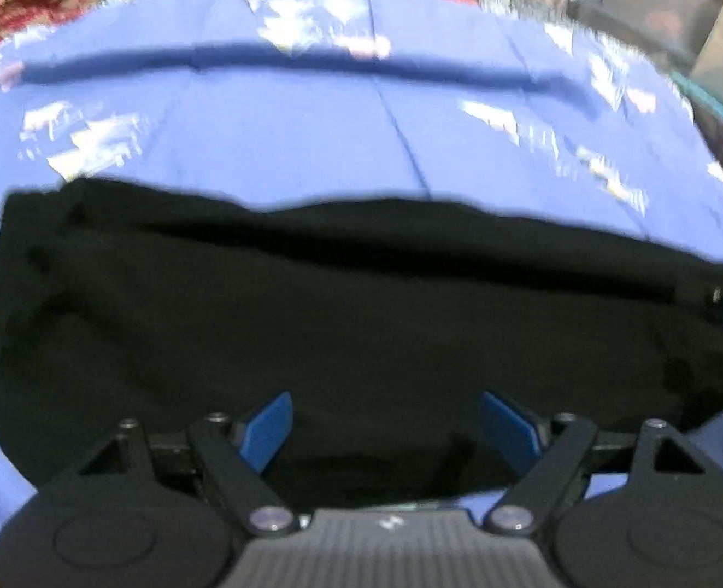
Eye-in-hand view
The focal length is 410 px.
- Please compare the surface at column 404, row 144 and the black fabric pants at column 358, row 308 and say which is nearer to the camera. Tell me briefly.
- The black fabric pants at column 358, row 308 is in front.
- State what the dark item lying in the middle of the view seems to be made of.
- It seems to be made of soft fabric.
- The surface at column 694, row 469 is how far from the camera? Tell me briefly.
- Approximately 6.1 cm.
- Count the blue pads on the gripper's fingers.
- Two pads
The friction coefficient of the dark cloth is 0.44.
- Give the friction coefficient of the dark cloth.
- The friction coefficient of the dark cloth is 0.44.
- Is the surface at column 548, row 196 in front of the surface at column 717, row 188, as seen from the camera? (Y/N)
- Y
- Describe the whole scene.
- A dark, folded garment or piece of cloth lies on a blue-purple sheet with a pale printed pattern. A black and grey gripper with blue-padded fingers reaches in from the bottom of the view. Other, blurry things are partly visible in the top corners.
